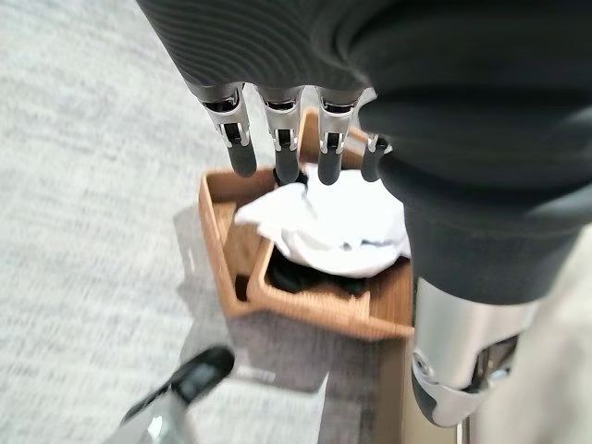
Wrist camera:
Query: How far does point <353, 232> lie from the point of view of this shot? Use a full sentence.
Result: The z-distance from the camera to point <353, 232> is 19.1 in.
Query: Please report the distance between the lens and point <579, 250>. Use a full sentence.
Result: The image puts point <579, 250> at a depth of 17.1 in.
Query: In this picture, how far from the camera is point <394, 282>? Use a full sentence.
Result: From where the picture was taken, point <394, 282> is about 21.6 in away.
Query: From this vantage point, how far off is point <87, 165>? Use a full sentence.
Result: The distance from the camera to point <87, 165> is 23.5 in.
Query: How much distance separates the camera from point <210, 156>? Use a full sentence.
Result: Point <210, 156> has a depth from the camera of 27.9 in.
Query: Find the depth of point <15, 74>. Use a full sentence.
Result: From the viewpoint of this photo, point <15, 74> is 23.7 in away.
